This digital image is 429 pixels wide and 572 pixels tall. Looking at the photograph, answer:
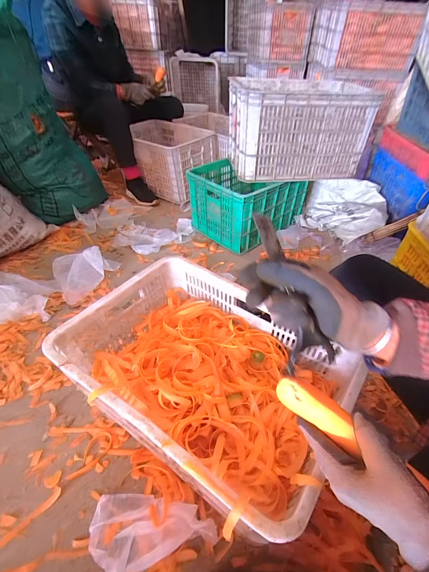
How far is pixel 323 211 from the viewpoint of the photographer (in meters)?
1.32

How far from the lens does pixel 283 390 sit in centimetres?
29.2

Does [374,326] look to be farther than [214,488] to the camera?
No

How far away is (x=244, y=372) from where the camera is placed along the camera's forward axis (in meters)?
0.54

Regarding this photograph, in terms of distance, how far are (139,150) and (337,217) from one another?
104.5 cm

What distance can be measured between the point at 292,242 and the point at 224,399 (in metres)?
0.91

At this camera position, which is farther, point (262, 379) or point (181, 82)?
point (181, 82)

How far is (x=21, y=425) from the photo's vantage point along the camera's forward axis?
652mm

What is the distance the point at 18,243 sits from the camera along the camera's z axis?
116.6 cm

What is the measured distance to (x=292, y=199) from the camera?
1206 millimetres

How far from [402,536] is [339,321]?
0.19m

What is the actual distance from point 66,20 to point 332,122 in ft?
4.32

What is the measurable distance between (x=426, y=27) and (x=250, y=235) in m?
0.97

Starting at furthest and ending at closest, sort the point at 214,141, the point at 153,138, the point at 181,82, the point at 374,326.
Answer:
the point at 181,82
the point at 153,138
the point at 214,141
the point at 374,326

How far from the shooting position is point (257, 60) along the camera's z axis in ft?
6.54

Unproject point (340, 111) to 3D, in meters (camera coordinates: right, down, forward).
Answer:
(0.454, -0.608, 0.960)

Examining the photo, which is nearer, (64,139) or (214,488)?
(214,488)

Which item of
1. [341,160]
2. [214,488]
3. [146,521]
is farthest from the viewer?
[341,160]

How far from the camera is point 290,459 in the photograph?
0.42 m

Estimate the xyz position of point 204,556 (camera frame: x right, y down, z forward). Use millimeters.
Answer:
(-18, 517, 452)

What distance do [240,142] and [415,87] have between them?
87.6cm

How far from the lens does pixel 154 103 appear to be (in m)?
1.61

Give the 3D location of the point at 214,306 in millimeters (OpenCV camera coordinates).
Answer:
(4, 59, 673)
